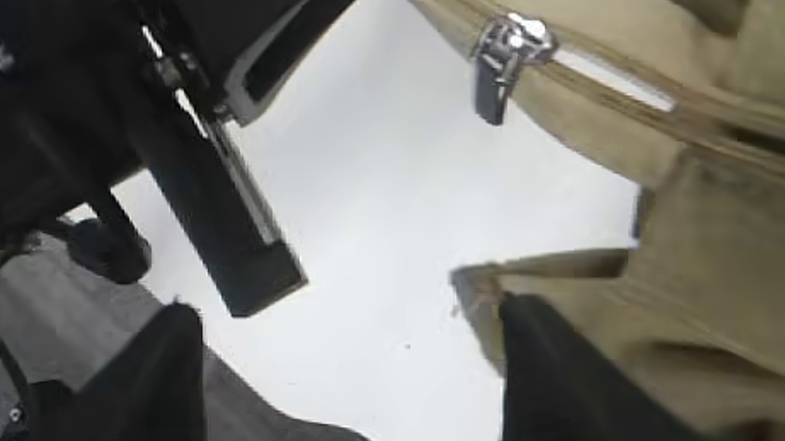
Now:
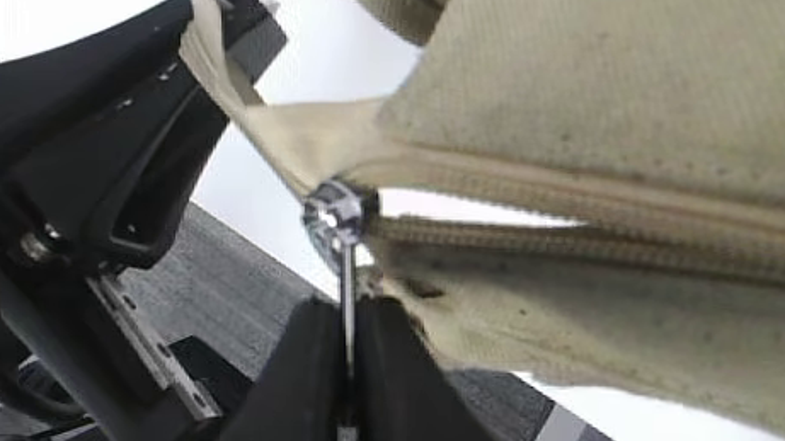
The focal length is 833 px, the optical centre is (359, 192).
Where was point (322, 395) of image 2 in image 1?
on the gripper
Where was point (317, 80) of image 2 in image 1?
[281, 133]
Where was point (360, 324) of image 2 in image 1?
on the gripper
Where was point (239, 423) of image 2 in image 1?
on the gripper
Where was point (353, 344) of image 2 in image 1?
on the gripper
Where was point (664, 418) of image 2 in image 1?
out of view
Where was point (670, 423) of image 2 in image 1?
out of view
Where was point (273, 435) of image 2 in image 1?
on the gripper
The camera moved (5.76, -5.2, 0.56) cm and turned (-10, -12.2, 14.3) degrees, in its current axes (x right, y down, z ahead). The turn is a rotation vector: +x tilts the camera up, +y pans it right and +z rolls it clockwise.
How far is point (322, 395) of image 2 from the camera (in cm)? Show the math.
Same point in image 1: it moves with the camera, so can't triangulate
Depth: about 9.0 cm
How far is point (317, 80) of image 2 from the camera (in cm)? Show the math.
Same point in image 1: (281, 133)
Lens distortion: small
Corrected for the turn = (281, 133) rotated by (10, 12.2, -14.3) degrees = (427, -16)
Disparity in x = 427 - 317 = 110 px
Pixels from centre = 427 - 359 = 68 px
Depth = (focal length * move right - pixels from centre * move ahead) / disparity = (833 * 5.76 - 68 * 0.56) / 110 = (4798.08 - 38.08) / 110 = 4760 / 110 = 43.3 cm
